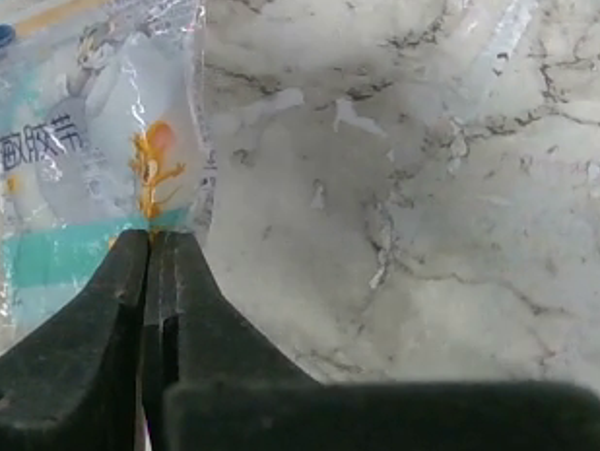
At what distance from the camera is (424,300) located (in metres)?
0.216

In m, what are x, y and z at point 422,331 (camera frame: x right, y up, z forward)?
(0.032, -0.028, 0.216)

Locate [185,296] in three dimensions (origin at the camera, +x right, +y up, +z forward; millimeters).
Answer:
(-16, -10, 106)

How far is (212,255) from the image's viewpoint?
9.76 inches

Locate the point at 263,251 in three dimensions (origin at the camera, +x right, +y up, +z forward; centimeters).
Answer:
(-1.2, -0.8, 23.9)

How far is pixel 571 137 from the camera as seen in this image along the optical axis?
19.8 cm

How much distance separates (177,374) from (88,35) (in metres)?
0.093

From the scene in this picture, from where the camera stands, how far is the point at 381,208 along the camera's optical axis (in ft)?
0.726

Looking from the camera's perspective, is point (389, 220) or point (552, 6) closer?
point (552, 6)

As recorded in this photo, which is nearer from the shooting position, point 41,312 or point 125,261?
point 125,261

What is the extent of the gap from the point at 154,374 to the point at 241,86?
0.169 metres

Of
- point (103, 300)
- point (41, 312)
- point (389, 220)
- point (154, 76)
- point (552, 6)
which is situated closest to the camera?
point (103, 300)

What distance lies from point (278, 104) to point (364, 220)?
4.5 cm

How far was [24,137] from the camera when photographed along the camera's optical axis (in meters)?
0.164

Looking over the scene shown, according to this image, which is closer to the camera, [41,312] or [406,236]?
[41,312]

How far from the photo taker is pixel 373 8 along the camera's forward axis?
0.221m

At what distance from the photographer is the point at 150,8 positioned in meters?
0.145

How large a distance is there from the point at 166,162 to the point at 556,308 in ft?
0.361

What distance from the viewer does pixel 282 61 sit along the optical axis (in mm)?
235

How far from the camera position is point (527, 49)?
202 mm

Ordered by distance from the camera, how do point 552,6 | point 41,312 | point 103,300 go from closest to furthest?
point 103,300 < point 41,312 < point 552,6

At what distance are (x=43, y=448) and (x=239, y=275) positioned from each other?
0.200m

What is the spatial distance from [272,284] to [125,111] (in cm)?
10.5
